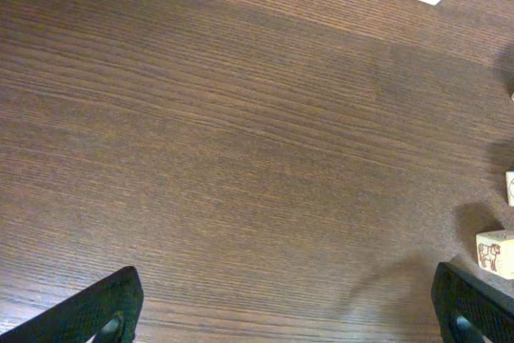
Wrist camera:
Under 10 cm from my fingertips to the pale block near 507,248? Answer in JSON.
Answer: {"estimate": false}
